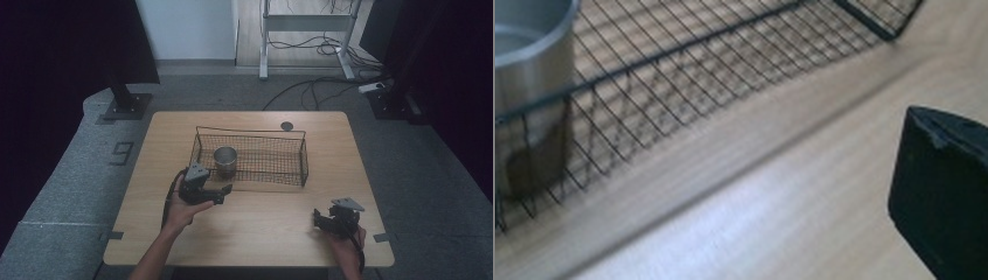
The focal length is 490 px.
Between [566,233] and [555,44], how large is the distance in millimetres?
91

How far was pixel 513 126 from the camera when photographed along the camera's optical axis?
0.176 meters

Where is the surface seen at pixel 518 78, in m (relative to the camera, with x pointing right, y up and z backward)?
(-0.074, 0.020, -0.154)

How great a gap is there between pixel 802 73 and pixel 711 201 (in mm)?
114

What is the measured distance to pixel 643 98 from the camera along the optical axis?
26.9 centimetres

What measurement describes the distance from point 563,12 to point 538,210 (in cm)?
8.9

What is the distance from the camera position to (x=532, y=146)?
0.192 metres

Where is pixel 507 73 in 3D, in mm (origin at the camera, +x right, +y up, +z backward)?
(-76, 21, -150)

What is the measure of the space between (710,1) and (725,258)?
186 mm

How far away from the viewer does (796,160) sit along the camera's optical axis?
0.882 ft

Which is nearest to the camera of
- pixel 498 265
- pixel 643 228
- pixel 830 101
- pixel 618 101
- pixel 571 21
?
pixel 571 21

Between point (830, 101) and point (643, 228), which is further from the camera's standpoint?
point (830, 101)

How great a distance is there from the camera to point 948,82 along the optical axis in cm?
34.1

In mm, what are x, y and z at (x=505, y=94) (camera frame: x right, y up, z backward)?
(-79, 15, -156)

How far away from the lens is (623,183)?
0.233 m

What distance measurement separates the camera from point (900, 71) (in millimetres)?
338

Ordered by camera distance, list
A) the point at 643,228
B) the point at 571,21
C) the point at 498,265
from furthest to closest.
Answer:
the point at 643,228
the point at 498,265
the point at 571,21

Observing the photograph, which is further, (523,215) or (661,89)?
(661,89)

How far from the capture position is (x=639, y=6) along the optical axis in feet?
1.041

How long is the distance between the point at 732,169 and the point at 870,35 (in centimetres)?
16.1

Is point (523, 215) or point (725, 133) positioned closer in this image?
point (523, 215)

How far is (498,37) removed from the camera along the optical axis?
0.695 feet

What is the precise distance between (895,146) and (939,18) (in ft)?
0.469
